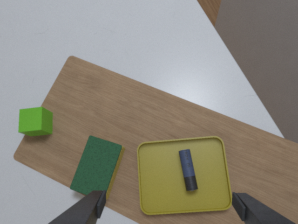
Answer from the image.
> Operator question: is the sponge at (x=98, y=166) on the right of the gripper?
nope
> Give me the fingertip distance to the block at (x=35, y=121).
15.2 in
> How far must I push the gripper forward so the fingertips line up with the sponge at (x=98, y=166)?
11.0 in
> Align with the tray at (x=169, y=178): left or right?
right
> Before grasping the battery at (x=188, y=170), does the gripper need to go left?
nope
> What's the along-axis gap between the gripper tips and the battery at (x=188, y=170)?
10.9 in
